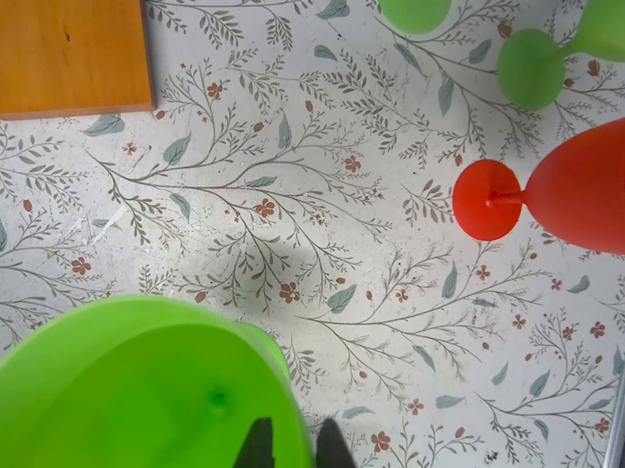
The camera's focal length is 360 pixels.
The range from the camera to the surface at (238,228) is 13 inches.
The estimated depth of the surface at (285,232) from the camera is 13 inches.
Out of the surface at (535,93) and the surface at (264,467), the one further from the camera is the surface at (535,93).
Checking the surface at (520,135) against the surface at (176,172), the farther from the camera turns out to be the surface at (520,135).
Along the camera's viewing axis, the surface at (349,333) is 14 inches out.
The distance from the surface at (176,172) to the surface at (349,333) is 8 inches.
